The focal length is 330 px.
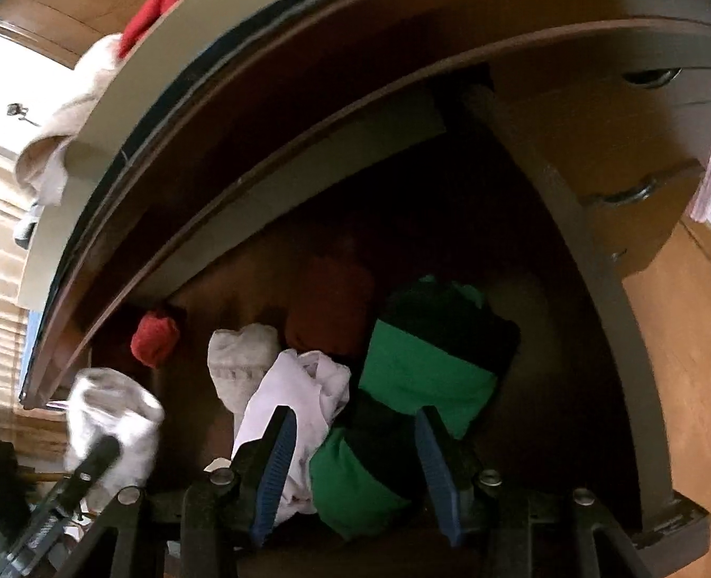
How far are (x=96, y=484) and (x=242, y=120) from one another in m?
0.232

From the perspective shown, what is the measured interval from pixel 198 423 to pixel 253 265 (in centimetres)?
14.6

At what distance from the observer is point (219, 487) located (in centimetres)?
6.6

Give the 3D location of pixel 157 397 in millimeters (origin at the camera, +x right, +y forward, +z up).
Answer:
(-213, 292, -110)

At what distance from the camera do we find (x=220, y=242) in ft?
0.882

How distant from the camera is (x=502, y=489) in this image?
0.065 meters

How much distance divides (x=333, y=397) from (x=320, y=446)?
0.98 inches

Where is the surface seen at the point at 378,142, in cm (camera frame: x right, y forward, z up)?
(1.6, 20.7, 10.0)

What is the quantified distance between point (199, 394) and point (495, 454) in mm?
240

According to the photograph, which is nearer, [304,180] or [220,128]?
[220,128]

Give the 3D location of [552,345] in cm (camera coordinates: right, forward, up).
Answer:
(9.6, 13.8, -2.5)

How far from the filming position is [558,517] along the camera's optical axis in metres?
0.055

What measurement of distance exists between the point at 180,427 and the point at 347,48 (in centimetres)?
31.7

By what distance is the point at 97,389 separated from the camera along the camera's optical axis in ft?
0.525

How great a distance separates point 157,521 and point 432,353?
119 millimetres

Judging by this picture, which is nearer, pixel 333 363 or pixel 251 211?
pixel 333 363

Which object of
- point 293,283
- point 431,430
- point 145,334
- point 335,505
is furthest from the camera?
point 145,334

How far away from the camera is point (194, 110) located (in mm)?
100

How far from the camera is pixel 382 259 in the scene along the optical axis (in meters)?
0.200

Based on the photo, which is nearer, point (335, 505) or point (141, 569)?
point (141, 569)

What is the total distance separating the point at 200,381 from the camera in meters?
0.258

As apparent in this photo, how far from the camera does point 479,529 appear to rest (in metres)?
0.057

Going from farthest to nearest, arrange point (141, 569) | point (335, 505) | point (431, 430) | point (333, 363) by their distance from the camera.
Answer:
1. point (333, 363)
2. point (335, 505)
3. point (431, 430)
4. point (141, 569)
